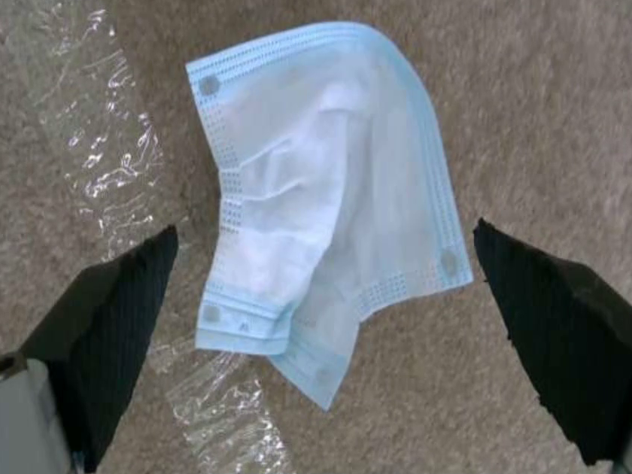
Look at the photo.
- the floor at (x=539, y=81) range from camera: 26.5cm
- distant one of the spot at pixel (x=284, y=286), the spot at pixel (x=577, y=386): the spot at pixel (x=284, y=286)
- lens-to-spot at pixel (x=168, y=213) distance: 19.1cm
- the spot at pixel (x=282, y=77) camera distance: 15.3cm
- camera range to the spot at pixel (x=283, y=261): 15.8cm
